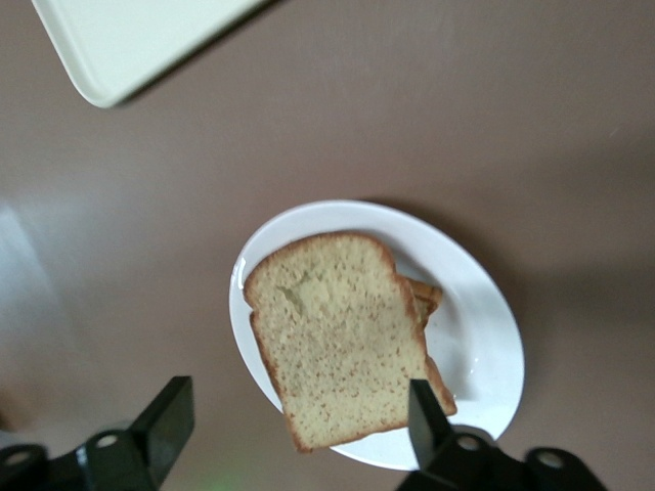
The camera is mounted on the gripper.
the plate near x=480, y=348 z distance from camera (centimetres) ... 26
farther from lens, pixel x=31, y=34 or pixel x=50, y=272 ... pixel x=50, y=272
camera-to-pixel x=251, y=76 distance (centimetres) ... 29
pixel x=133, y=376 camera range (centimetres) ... 50
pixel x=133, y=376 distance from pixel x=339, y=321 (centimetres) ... 37
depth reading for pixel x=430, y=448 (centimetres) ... 12
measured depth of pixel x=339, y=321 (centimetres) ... 26
